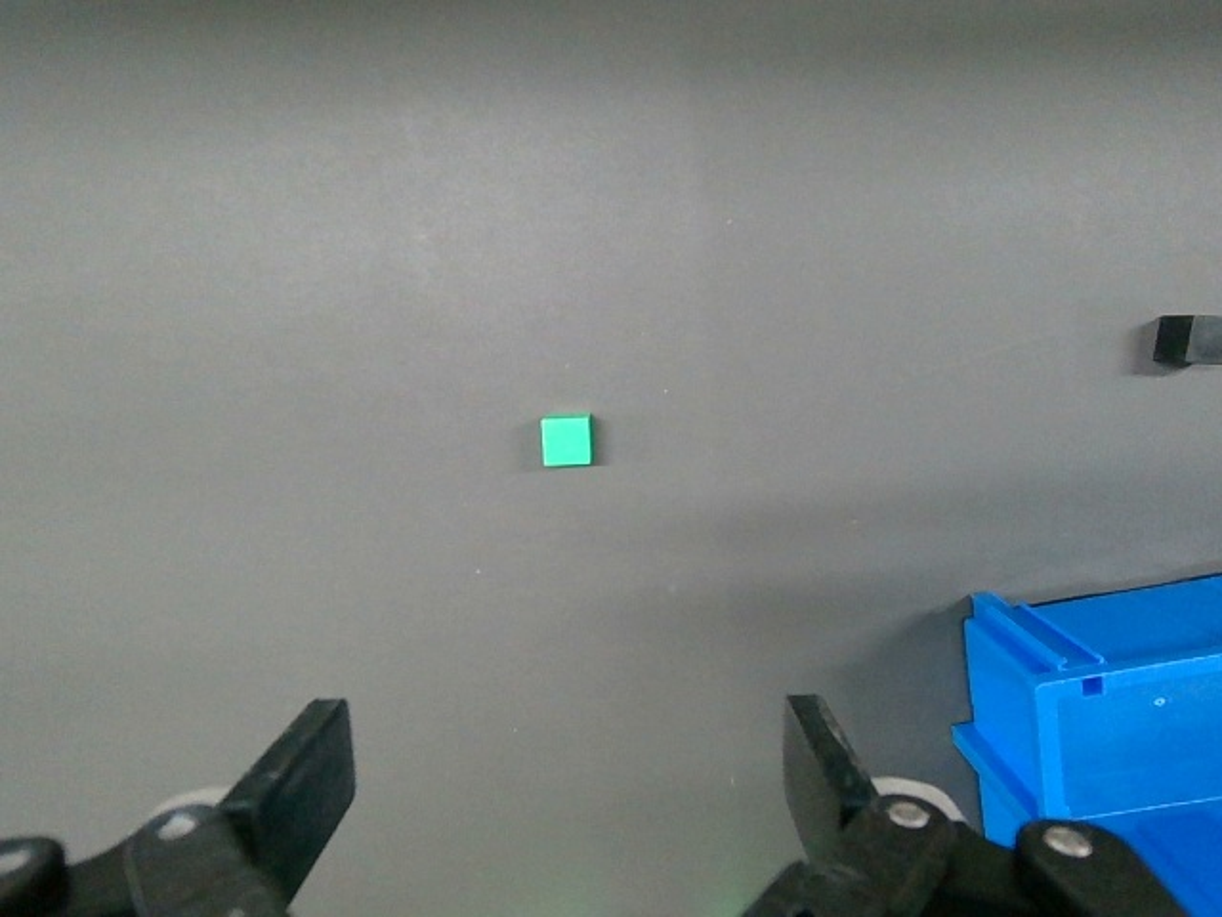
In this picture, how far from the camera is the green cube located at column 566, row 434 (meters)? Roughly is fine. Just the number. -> 0.57
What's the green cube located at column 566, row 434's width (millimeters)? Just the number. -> 38
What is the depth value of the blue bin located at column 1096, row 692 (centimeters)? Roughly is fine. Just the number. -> 47
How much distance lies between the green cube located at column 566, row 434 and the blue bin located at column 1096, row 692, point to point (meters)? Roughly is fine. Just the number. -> 0.40
